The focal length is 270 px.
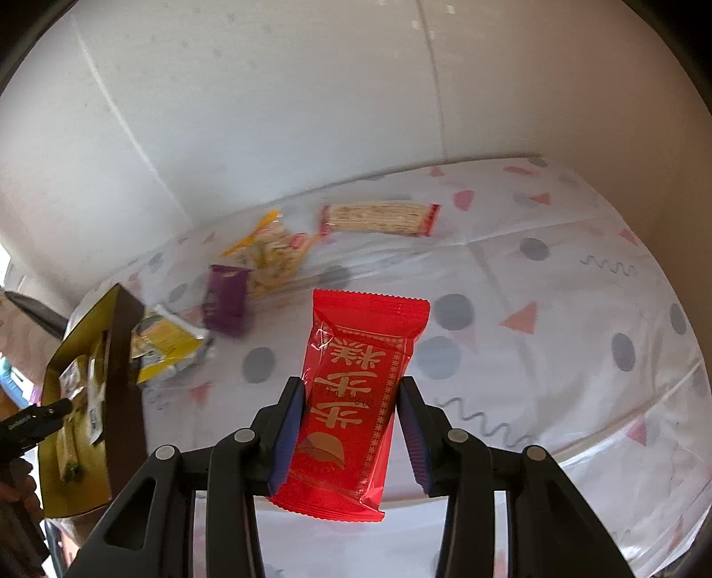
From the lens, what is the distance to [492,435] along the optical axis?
0.13 meters

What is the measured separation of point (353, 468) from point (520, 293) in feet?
0.55

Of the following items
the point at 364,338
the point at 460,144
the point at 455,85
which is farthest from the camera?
the point at 460,144

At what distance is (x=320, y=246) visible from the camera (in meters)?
0.26

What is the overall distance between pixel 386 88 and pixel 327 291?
274mm

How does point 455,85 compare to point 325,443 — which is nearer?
point 325,443

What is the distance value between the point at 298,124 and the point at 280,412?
320 mm

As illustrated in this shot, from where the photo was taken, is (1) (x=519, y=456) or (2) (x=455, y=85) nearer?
(1) (x=519, y=456)

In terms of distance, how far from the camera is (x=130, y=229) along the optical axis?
1.130 feet

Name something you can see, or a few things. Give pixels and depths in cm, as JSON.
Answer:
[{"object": "small purple packet", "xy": [225, 303], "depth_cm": 21.4}, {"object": "long cracker sleeve", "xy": [378, 218], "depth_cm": 23.5}, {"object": "yellow packet", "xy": [169, 347], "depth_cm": 20.2}, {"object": "table", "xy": [556, 276], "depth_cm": 17.3}, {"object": "red packet", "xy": [361, 365], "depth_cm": 11.5}]

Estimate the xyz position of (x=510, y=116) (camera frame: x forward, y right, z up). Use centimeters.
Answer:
(25.7, 22.2, 26.4)

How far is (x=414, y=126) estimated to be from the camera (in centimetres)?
28.2

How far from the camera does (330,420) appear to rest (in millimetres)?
103

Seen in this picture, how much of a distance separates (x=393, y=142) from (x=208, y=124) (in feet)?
0.79

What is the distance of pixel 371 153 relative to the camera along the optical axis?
31.3cm

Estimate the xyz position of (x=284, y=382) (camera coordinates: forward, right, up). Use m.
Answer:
(0.186, -0.047, -0.054)

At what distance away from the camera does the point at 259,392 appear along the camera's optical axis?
186mm

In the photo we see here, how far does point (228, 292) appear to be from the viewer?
21.6cm
